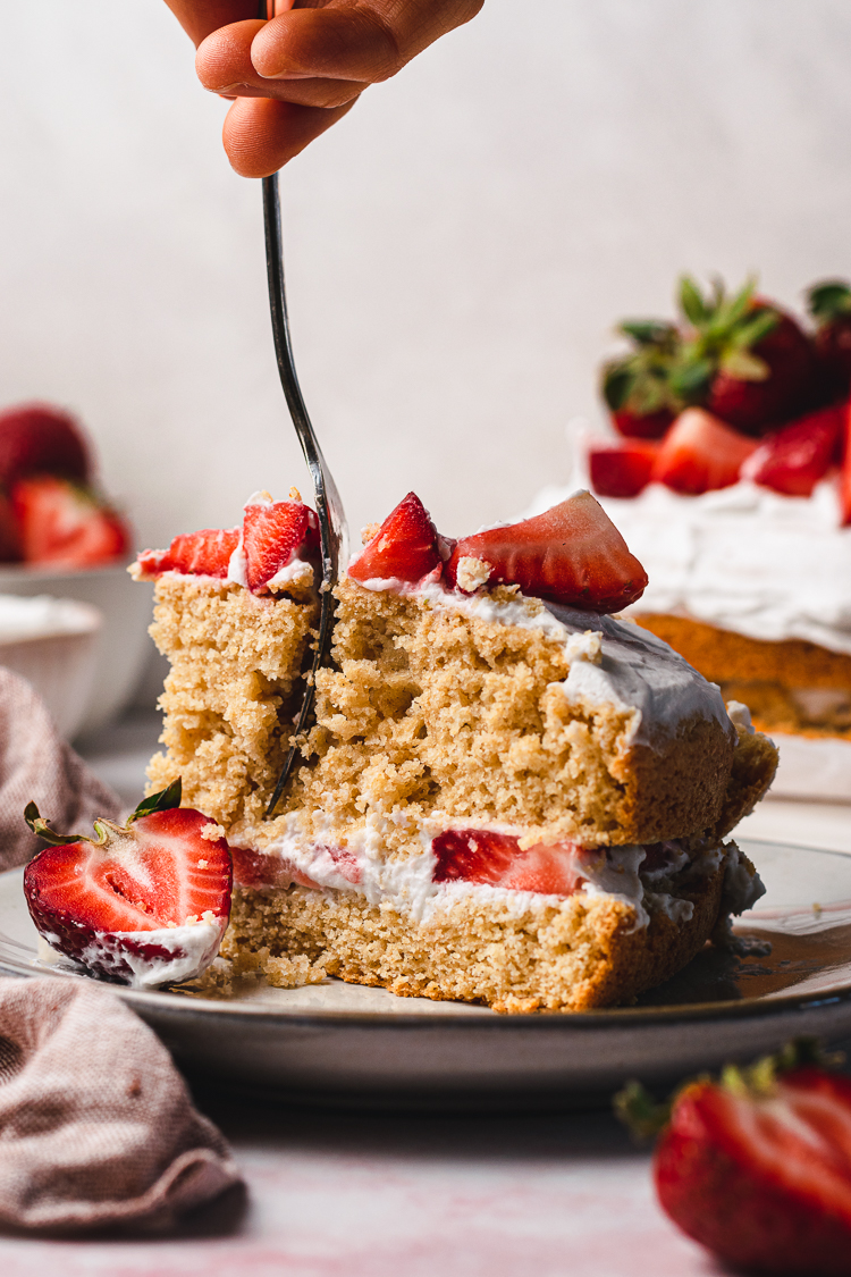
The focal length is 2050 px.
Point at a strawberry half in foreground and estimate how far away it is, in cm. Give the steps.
Location: (134, 891)
Opposite edges: (24, 891), (228, 895)
Apparent size = sqrt((228 - 24)**2 + (895 - 891)**2) = 204 px
Physical size ~ 3.8 cm
Depth = focal length * physical size / apparent size = 2050 * 3.8 / 204 = 38.2 cm
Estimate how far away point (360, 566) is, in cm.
39.5
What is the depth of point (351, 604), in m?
0.401
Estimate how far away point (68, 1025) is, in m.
0.334
